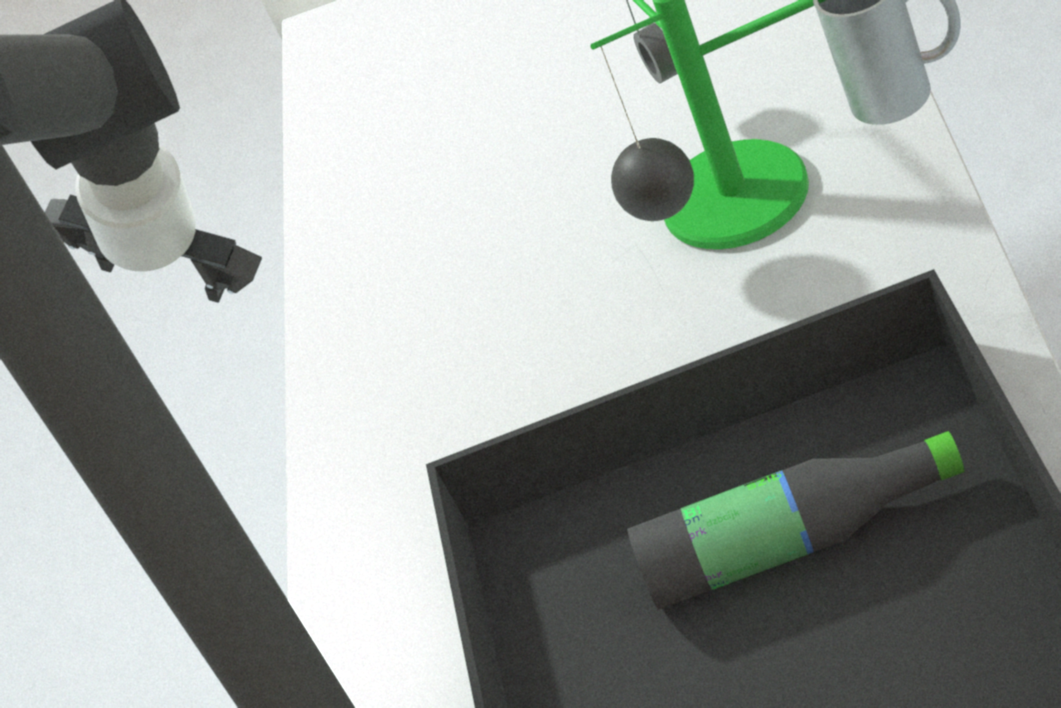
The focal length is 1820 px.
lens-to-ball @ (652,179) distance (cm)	142
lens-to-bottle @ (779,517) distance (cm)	124
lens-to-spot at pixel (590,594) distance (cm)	131
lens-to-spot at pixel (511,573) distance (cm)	135
